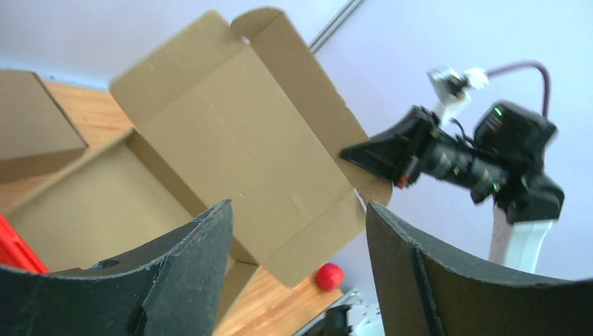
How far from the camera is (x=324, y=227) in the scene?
441 mm

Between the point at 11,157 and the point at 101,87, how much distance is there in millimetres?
344

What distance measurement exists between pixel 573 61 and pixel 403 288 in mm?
874

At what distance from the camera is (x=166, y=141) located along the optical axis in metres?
0.359

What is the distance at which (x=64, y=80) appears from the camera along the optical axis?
2.272 feet

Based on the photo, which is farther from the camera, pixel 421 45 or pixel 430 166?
pixel 421 45

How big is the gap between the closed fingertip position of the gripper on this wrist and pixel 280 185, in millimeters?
268

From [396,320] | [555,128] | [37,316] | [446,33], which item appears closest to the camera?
[37,316]

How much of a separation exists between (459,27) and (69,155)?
3.087ft

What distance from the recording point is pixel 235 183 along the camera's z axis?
0.395 m

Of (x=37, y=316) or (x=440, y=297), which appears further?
(x=440, y=297)

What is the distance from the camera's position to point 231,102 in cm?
38.5

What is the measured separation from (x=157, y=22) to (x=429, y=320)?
81.6 cm

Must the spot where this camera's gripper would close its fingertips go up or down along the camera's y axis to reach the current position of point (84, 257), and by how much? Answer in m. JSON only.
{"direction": "down", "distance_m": 0.076}

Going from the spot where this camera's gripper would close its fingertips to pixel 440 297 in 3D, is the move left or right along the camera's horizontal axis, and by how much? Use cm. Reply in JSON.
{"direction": "right", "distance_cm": 3.3}

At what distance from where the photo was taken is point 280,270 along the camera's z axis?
16.77 inches

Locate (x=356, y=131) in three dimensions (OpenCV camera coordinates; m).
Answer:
(0.074, -0.053, 0.415)

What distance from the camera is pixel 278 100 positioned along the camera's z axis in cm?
40.6

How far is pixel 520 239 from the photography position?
421mm

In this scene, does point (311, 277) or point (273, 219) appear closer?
point (273, 219)

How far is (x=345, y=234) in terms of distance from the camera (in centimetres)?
45.0

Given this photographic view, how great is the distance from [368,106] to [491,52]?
343 mm

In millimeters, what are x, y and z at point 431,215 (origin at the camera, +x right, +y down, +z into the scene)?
(361, 124, 842)

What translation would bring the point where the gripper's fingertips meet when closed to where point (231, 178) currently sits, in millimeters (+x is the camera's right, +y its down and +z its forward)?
(-91, -7, 244)

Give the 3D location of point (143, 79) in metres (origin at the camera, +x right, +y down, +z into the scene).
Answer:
(-0.182, -0.105, 0.344)

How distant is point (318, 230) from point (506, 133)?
0.268 m

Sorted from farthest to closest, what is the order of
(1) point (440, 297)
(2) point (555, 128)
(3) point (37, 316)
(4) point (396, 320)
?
(2) point (555, 128) → (4) point (396, 320) → (1) point (440, 297) → (3) point (37, 316)
